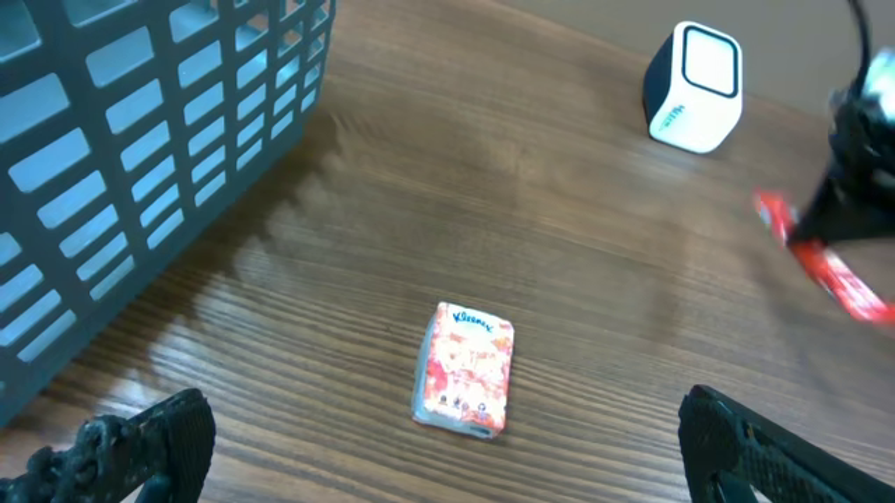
[request] In the left-right direction, how far is the tissue pack at column 466, row 366 from the fingers? Roughly is fine. Say it as you would aloud.
[reply] Right: one centimetre
[request] Along the gripper's pointing direction, would the tissue pack at column 466, row 366 lie beyond a 9 centimetres advance? True or false?
[reply] True
